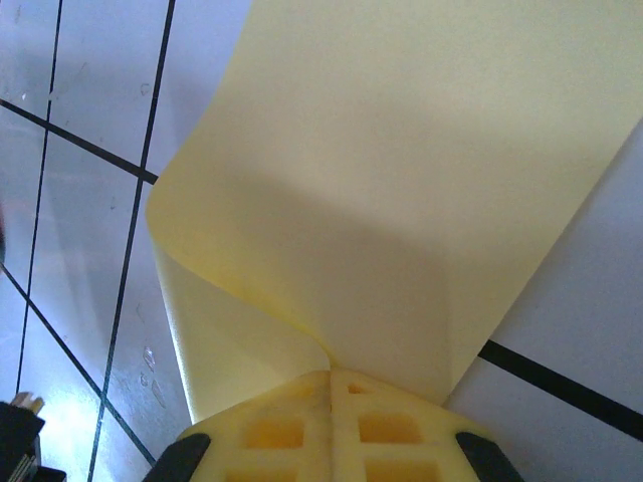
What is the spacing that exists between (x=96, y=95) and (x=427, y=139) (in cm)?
15.4

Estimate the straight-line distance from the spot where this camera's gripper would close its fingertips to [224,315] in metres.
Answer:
0.04

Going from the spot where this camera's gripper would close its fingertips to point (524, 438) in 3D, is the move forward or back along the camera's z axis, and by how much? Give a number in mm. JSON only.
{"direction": "back", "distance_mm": 22}

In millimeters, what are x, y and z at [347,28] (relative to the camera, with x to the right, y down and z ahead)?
(6, -51, 92)

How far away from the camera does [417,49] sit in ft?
0.27

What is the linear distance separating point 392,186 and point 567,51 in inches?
1.51

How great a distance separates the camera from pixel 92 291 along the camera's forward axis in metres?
0.18

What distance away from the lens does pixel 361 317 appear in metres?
0.09

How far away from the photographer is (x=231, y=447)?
0.199 ft

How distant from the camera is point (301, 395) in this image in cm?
7.8

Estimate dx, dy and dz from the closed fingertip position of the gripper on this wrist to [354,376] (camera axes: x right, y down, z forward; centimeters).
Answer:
(0.5, -0.6, -0.8)

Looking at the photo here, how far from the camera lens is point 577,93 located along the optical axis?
2.57 inches

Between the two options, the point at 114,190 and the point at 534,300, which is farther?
the point at 114,190

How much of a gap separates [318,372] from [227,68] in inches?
3.57

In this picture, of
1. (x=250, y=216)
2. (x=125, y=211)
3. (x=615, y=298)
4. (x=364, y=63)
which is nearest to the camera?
(x=615, y=298)

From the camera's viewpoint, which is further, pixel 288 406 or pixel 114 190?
pixel 114 190

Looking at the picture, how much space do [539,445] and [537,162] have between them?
0.165 ft

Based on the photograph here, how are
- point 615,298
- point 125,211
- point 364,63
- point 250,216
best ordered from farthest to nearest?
1. point 125,211
2. point 250,216
3. point 364,63
4. point 615,298

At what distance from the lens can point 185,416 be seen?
0.442ft

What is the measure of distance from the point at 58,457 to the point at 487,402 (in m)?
0.23

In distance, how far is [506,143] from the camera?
7.2 centimetres

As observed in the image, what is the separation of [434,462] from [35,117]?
10.00 inches

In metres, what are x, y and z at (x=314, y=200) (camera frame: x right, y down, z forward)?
(-0.002, -0.011, 0.097)

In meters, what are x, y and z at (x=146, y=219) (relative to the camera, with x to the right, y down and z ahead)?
(-0.065, -0.010, 0.146)

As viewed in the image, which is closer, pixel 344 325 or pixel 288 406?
pixel 288 406

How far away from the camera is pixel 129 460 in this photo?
159 millimetres

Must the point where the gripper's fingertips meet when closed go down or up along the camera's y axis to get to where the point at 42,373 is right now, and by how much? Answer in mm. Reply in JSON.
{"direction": "down", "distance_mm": 36}
